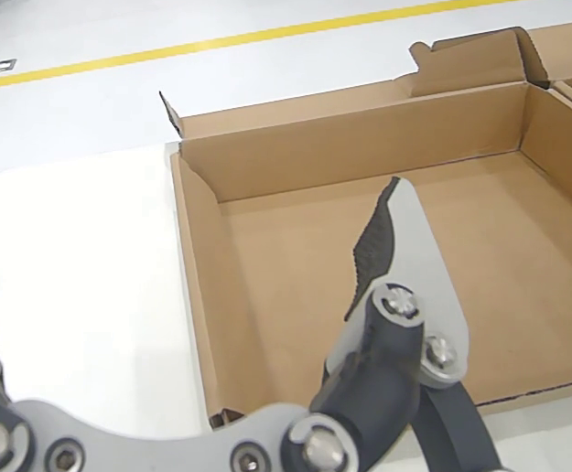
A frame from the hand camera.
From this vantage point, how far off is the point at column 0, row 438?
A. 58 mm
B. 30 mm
A.
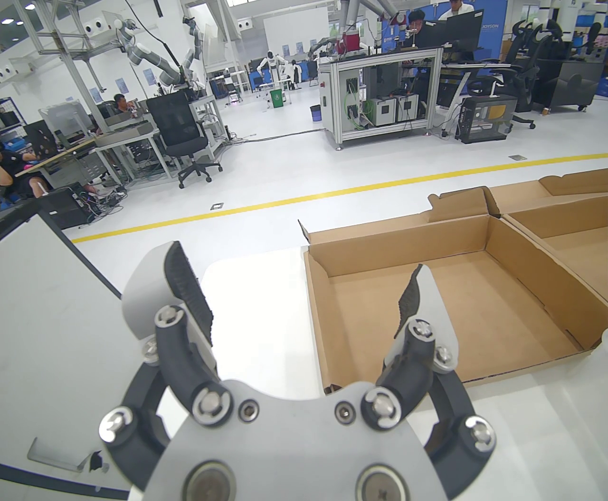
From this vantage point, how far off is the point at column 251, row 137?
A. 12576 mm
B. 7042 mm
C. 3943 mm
C.
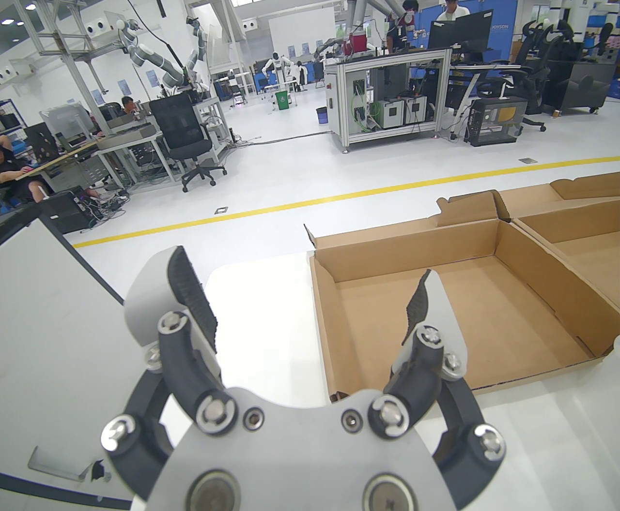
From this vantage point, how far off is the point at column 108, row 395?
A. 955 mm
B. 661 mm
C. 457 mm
C.
